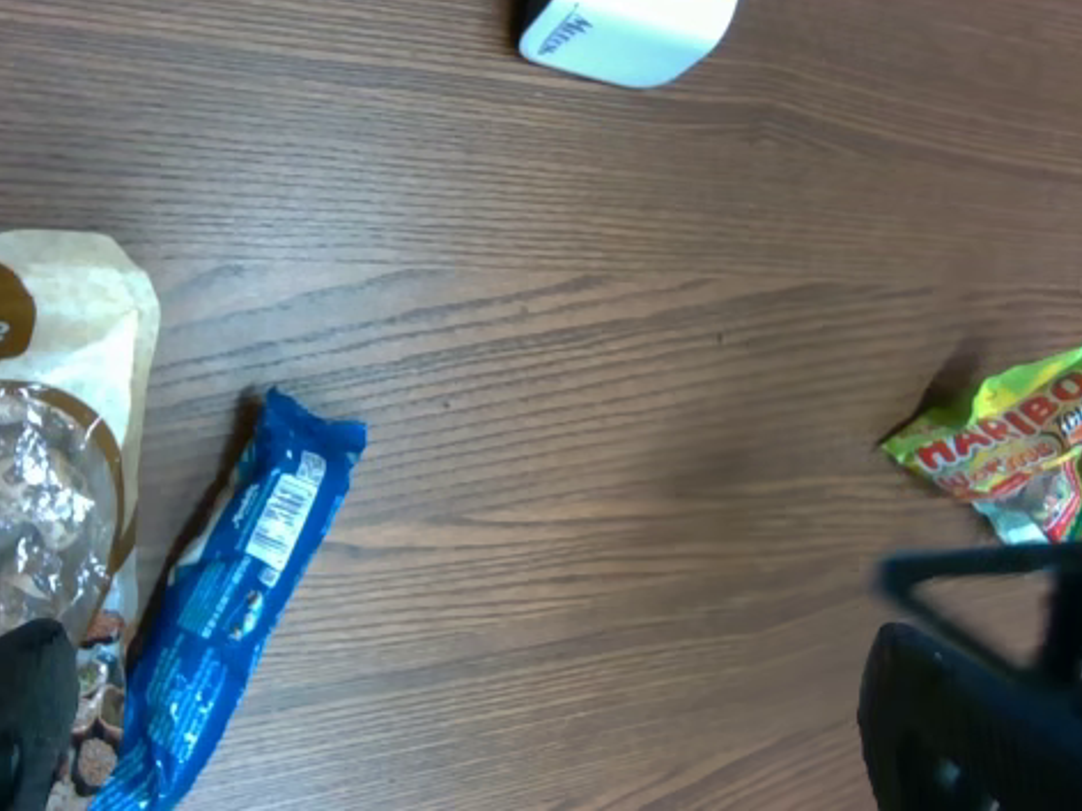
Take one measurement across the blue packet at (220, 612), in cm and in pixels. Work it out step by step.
Actual size ≈ 4.3 cm
Endpoints: (169, 586), (267, 636)
Apparent size = √((267 - 169)² + (636 - 586)²) = 110 px
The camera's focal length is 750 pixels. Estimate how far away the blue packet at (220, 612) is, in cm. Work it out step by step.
Distance = focal length × actual size / apparent size = 750 × 4.3 / 110 = 29.3 cm
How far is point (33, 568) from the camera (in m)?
0.256
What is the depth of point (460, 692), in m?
0.374
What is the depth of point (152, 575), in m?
0.315
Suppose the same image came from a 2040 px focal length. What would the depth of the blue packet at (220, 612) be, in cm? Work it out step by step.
Distance = focal length × actual size / apparent size = 2040 × 4.3 / 110 = 79.7 cm
